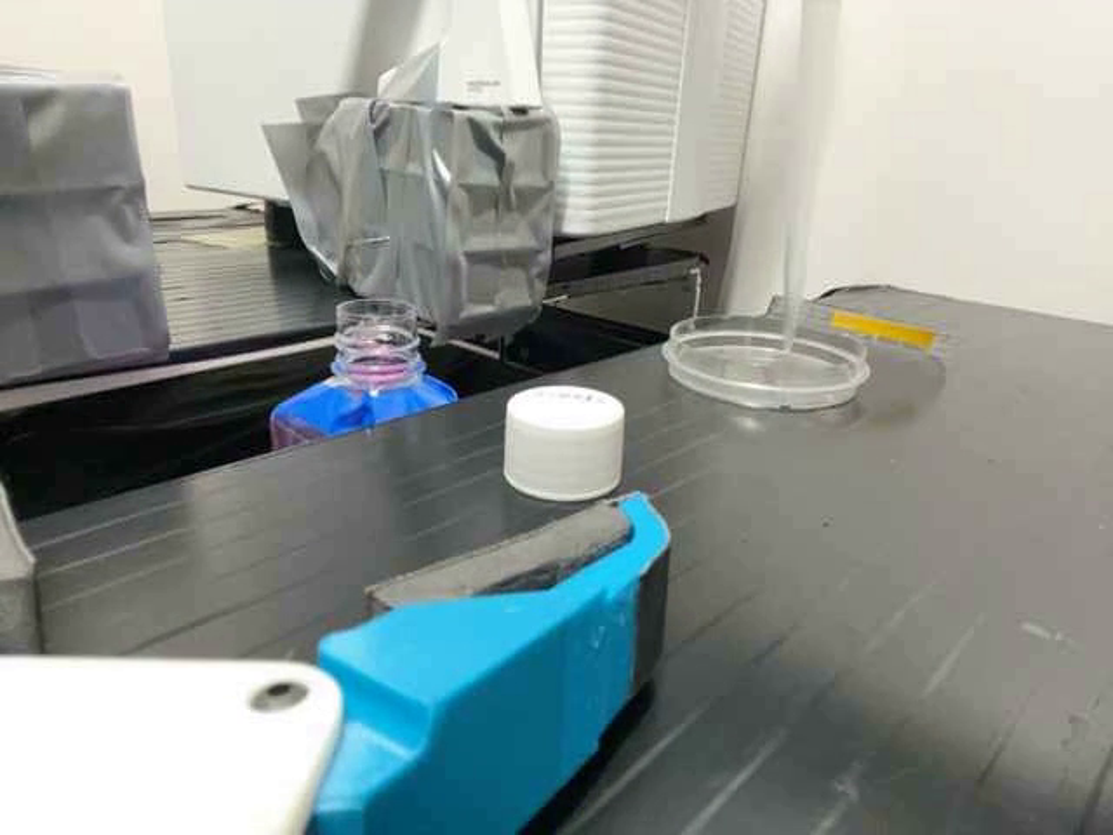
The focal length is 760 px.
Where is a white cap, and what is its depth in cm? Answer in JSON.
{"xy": [564, 442], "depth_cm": 23.4}
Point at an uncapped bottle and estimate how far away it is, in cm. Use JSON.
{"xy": [369, 385], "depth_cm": 31.5}
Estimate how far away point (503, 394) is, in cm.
33.0
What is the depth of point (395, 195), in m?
0.425
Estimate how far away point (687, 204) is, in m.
0.605
